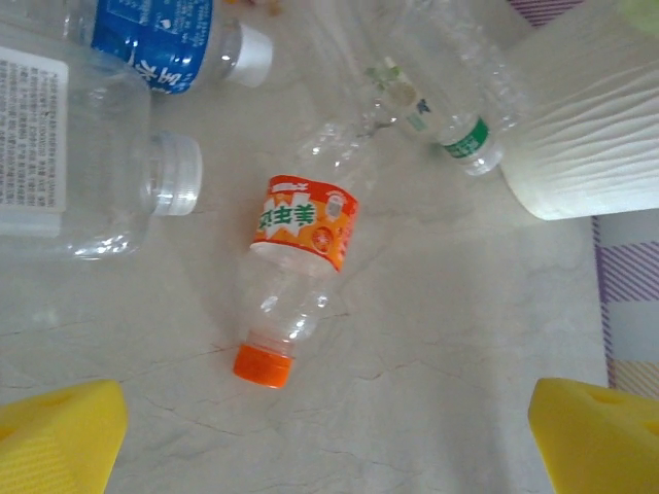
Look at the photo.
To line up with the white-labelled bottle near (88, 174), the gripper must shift left.
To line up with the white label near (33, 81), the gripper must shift left.
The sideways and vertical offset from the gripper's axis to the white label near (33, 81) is 0.108 meters left and 0.063 meters up.
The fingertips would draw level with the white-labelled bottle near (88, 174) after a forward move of 0.085 meters.
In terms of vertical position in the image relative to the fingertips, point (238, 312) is further up.
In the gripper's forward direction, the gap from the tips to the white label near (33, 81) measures 0.093 meters.
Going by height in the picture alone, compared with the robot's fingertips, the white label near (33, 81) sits higher.
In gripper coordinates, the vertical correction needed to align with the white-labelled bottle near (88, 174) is 0.030 meters up.
